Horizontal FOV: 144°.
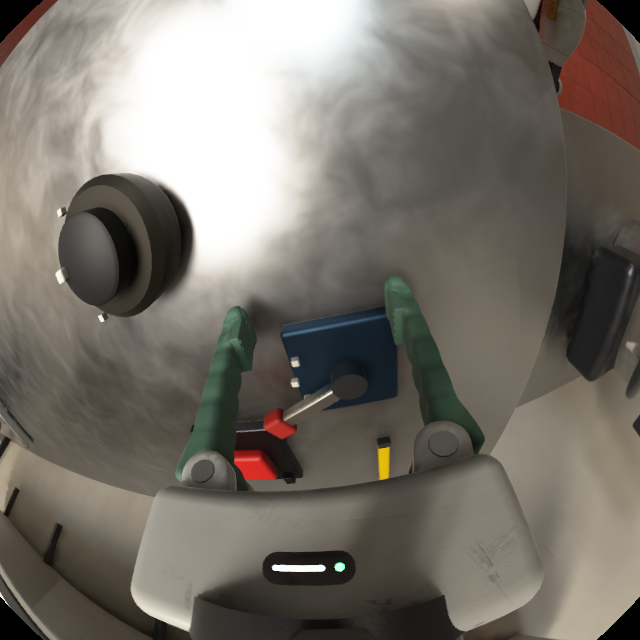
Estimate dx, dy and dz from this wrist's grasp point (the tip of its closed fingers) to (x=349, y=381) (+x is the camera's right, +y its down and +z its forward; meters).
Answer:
(0.024, 0.052, 0.011)

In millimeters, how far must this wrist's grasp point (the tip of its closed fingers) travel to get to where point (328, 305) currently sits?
20

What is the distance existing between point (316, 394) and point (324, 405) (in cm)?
1.1

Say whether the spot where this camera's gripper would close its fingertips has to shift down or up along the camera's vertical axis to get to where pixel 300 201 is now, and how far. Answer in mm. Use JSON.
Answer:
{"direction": "up", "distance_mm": 72}

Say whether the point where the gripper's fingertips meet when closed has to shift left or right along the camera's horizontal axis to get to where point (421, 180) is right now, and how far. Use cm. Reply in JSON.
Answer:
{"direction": "right", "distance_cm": 7.1}

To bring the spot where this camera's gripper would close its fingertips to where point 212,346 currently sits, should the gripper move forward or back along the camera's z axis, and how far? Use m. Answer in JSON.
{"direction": "forward", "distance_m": 0.033}

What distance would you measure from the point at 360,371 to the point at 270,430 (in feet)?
0.323

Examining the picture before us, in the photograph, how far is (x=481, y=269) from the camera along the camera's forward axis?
18.0 centimetres

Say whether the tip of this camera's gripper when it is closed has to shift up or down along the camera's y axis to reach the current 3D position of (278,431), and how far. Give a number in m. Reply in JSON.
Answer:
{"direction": "down", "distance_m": 0.106}

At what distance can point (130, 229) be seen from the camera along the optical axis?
0.402ft

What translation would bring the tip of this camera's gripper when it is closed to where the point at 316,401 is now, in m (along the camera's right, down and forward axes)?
(-0.001, 0.071, 0.022)

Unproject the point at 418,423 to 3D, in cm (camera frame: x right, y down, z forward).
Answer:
(12.0, 12.6, 27.7)

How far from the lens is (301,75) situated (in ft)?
0.357

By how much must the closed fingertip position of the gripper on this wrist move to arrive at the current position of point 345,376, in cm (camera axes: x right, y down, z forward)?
(2.1, 4.7, 0.9)

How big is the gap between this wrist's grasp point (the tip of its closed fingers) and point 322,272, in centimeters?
2.9

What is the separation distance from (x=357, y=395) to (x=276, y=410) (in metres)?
0.075

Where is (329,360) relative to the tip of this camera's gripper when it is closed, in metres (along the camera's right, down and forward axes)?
(0.010, 0.038, 0.025)

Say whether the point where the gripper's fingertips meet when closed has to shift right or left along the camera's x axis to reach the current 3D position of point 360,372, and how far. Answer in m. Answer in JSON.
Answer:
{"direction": "right", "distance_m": 0.033}

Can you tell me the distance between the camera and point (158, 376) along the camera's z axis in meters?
0.228

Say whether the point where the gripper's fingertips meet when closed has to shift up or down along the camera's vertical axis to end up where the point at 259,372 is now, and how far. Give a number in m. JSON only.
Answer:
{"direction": "down", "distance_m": 0.053}
